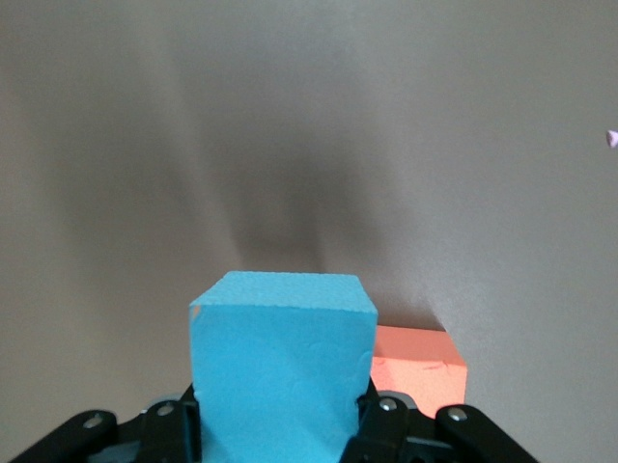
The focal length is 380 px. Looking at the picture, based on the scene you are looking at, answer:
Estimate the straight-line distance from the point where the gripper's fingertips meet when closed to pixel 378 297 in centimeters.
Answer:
13.2

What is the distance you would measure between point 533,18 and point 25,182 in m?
0.418

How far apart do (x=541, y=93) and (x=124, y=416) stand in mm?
414

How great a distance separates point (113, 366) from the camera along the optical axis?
0.318 meters

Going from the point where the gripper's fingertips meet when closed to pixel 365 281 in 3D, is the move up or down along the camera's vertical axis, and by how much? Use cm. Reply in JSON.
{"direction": "up", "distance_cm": 2.4}

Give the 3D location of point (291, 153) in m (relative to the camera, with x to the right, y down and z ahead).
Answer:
(-0.015, -0.060, 0.284)

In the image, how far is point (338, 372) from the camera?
11.3 centimetres

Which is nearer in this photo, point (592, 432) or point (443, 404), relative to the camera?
point (443, 404)

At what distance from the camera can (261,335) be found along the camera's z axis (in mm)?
112

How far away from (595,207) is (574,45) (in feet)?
0.364

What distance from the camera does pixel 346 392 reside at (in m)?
0.113

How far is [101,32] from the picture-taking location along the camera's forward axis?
302mm

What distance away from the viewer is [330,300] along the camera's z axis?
12.1 cm

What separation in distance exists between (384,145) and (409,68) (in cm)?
5.8

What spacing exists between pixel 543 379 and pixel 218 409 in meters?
0.251

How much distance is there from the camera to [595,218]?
0.254 m

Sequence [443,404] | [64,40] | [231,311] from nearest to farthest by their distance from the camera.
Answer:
[231,311] → [443,404] → [64,40]

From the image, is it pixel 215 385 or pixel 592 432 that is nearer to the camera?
pixel 215 385

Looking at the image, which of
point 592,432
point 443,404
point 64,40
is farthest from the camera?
point 64,40

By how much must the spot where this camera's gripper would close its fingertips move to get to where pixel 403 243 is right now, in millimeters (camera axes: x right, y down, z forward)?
(78, -52, 111)

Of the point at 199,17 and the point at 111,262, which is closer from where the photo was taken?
the point at 199,17

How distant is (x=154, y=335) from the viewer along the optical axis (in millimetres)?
311

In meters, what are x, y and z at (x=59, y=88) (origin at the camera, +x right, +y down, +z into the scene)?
(-0.211, -0.122, 0.311)

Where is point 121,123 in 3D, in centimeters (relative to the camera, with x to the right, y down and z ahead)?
(-15.6, -9.0, 30.4)

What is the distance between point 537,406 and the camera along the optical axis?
266 millimetres

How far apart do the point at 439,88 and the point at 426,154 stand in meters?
0.048

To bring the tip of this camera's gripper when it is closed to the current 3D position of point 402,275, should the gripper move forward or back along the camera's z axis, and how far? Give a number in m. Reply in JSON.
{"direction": "forward", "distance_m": 0.113}
